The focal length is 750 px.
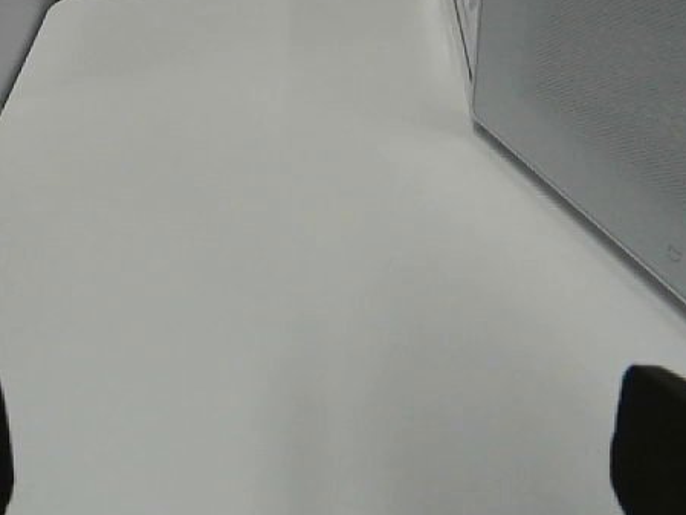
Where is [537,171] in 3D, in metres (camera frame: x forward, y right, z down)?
(0.487, 0.124, -0.055)

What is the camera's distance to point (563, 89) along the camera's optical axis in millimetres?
426

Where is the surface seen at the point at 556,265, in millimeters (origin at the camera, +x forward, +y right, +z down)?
(451, 126, 4)

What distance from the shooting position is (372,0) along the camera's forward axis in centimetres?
64.8

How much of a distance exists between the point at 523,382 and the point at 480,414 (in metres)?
0.030

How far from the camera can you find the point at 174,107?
22.61 inches

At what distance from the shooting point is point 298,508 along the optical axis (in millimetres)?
366

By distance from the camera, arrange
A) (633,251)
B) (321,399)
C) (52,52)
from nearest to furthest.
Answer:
(321,399) < (633,251) < (52,52)

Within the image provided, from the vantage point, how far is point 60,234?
0.496m

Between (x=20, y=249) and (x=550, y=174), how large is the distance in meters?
0.344

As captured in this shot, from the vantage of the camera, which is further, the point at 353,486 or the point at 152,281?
the point at 152,281

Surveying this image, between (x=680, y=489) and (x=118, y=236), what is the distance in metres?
0.432

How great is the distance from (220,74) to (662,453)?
0.536 m

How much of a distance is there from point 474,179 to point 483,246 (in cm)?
5.9

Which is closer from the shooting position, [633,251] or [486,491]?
[486,491]

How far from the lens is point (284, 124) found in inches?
21.70

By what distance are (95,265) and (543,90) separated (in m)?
0.295

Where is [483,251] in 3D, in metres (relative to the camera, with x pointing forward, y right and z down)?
(0.461, 0.085, -0.004)

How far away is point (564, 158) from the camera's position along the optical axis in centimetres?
45.3

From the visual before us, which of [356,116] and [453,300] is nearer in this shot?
[453,300]

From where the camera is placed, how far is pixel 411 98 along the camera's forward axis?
1.836ft

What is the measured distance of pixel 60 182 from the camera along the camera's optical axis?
0.529 m

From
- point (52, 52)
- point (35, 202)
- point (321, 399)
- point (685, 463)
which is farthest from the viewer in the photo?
point (52, 52)
